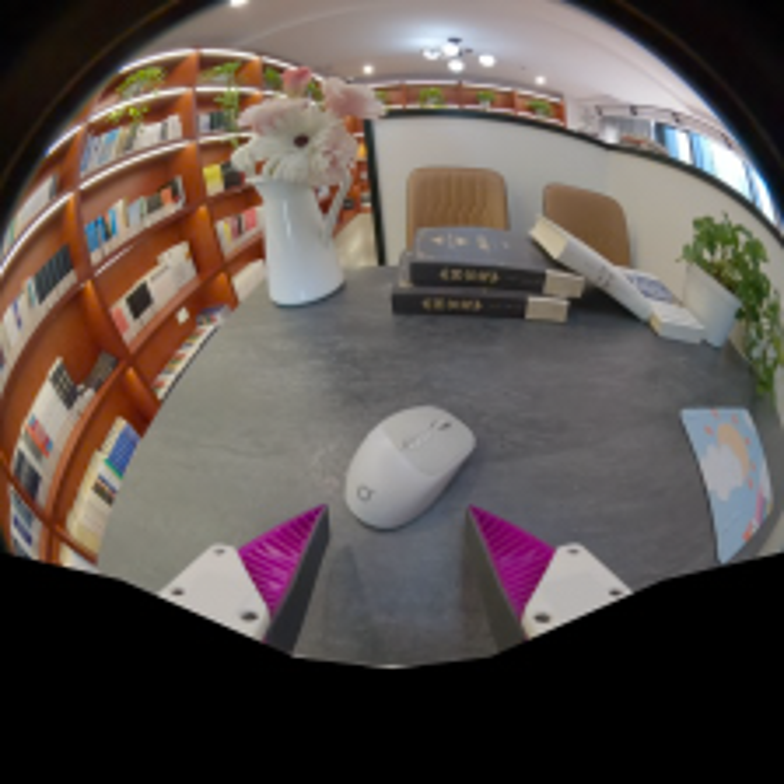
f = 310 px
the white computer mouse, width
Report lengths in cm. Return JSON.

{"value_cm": 6.2}

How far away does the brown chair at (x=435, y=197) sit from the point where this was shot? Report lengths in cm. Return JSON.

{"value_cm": 103.7}

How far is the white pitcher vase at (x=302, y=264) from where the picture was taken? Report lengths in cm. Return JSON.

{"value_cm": 40.5}

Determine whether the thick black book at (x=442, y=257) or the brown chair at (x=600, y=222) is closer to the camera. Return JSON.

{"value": "thick black book"}

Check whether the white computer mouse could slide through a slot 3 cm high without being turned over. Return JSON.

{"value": false}

